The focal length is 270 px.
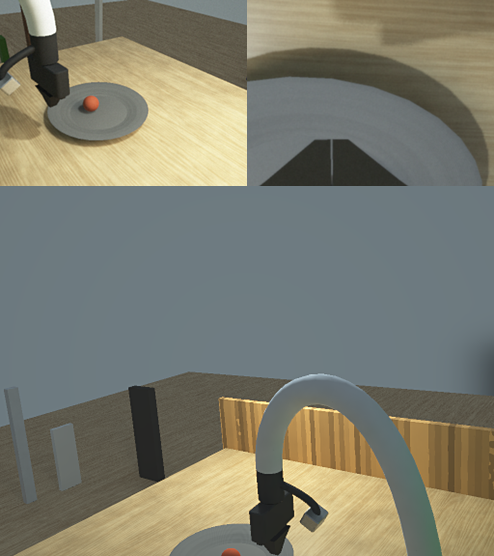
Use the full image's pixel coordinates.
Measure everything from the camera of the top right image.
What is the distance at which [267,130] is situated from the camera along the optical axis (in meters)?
0.159

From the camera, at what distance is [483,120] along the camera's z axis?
0.616 ft

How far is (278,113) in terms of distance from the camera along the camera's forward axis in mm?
148

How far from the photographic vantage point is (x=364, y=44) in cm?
14.7
